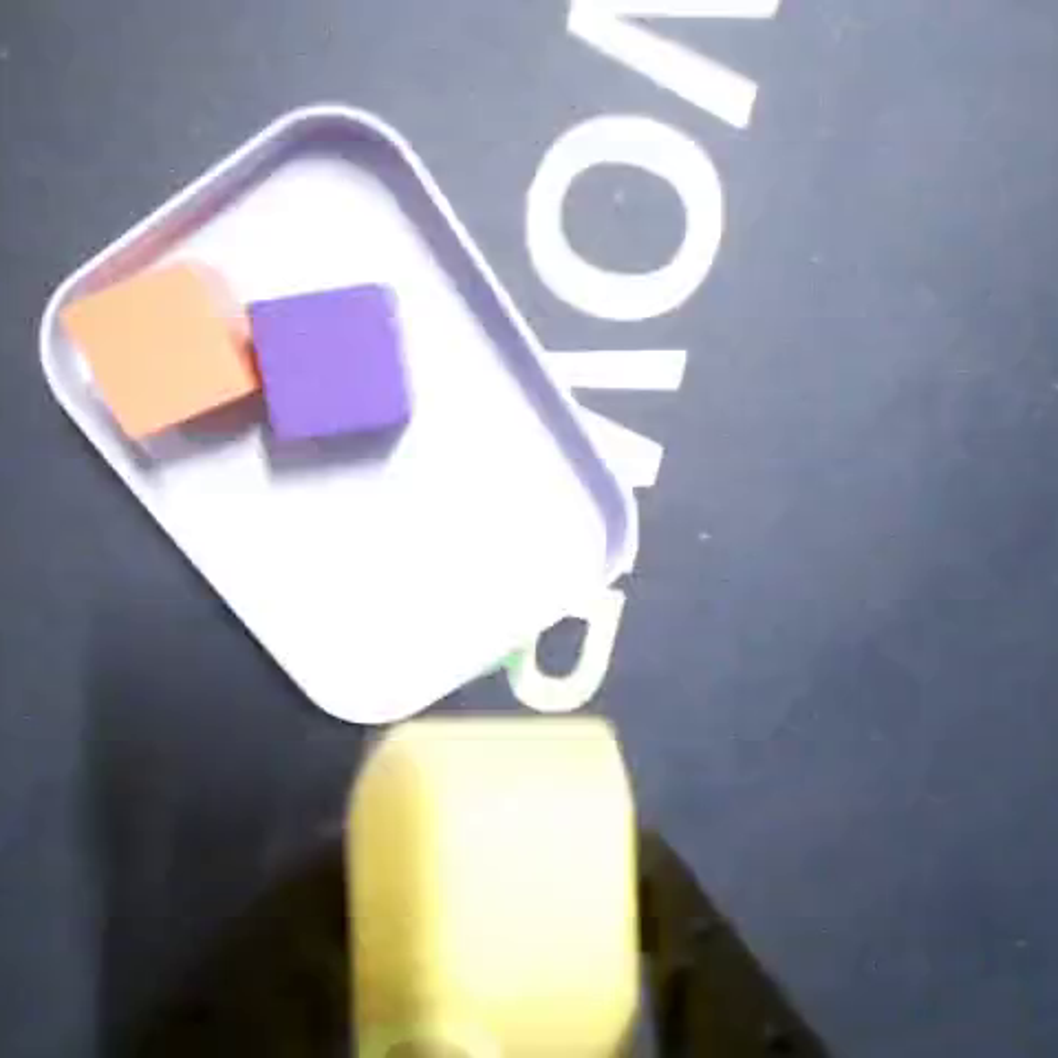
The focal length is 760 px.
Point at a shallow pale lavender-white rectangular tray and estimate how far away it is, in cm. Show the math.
Pixel: (477, 417)
Endpoints: (177, 197), (512, 649)
Size in pixels = sqrt((512 - 177)^2 + (649 - 197)^2) = 563 px
True size: about 11.5 cm
Depth = focal length * true size / size in pixels = 760 * 11.5 / 563 = 15.5 cm
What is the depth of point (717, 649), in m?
0.188
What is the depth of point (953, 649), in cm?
19.4
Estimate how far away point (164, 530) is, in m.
0.170
